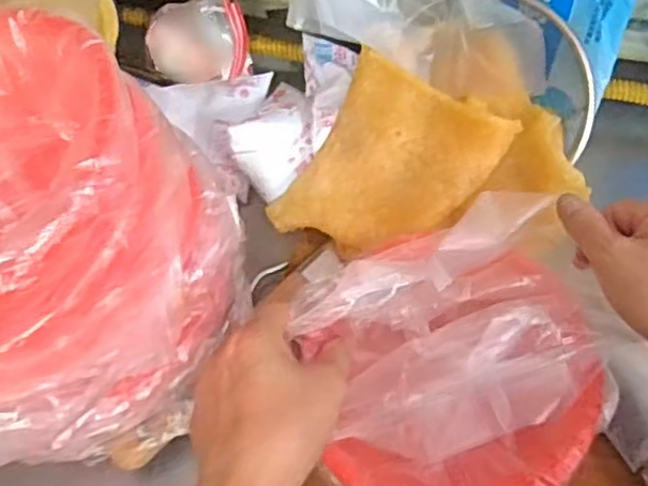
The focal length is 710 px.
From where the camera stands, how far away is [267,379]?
39.8 cm

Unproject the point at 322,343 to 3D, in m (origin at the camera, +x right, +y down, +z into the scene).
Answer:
(0.001, 0.060, 0.457)

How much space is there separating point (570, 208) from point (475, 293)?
8.1 cm

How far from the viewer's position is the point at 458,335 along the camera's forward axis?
0.425 metres

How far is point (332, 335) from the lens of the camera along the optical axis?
46.2 cm

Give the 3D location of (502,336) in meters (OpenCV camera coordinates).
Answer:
(0.104, 0.053, 0.409)

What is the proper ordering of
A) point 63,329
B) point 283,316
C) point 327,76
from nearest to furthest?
point 63,329 < point 283,316 < point 327,76

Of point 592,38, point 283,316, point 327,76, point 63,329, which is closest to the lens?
point 63,329

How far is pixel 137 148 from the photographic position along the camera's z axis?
37.1cm

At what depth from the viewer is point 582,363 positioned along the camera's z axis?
16.73 inches

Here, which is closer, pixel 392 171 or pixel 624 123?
pixel 392 171

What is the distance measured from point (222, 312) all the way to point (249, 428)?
109 millimetres

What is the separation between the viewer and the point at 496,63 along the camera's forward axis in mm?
514

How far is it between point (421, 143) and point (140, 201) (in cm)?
21.3

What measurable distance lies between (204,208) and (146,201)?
0.167ft

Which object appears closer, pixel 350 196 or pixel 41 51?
pixel 41 51

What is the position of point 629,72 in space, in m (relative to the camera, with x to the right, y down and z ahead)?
(0.262, -0.146, 0.570)

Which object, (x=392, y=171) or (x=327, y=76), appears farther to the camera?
(x=327, y=76)

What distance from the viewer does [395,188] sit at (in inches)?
19.84

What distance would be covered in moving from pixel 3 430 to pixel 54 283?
0.268ft

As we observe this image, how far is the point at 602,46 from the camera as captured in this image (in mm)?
505

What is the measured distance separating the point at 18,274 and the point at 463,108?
0.309 metres

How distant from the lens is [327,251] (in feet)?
1.787
